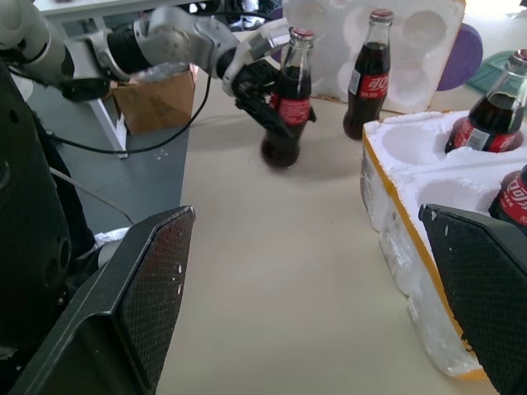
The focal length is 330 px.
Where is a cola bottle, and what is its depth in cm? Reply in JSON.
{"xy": [368, 84], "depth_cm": 43.2}
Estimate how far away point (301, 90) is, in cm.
39.4
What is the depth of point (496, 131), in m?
0.322
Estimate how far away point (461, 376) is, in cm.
26.6
